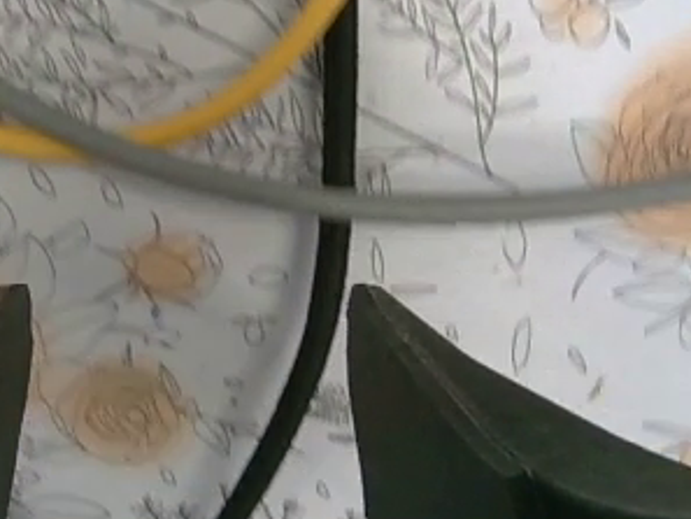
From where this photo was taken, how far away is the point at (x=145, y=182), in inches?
About 7.7 inches from the camera.
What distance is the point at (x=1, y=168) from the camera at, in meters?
Roughly 0.190 meters.
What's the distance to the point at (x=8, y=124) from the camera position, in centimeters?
Its depth is about 17.7 centimeters.
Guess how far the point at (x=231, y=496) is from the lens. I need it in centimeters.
Its depth is about 21.5 centimeters.
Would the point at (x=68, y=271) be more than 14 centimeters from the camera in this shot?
yes
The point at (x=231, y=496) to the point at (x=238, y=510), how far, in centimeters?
roughly 0.3 centimeters
